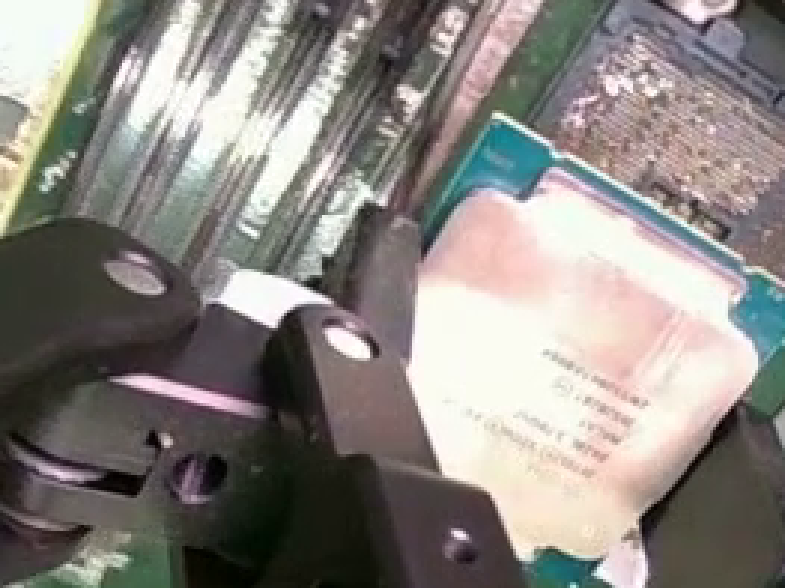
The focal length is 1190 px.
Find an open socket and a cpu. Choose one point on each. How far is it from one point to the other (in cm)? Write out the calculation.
Open socket: pixel (750, 126), depth ≈ 16.0 cm
Cpu: pixel (571, 365), depth ≈ 14.3 cm
Gap in the image plane ≈ 4.3 cm
Depth gap = 16.0 − 14.3 = 1.7 cm
Straight-line distance = √(gap in the image plane² + depth gap²) = √(4.3² + 1.7²) = 4.6 cm
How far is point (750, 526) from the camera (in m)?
0.13
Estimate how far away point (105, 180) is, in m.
0.17
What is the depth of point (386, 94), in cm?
16.0
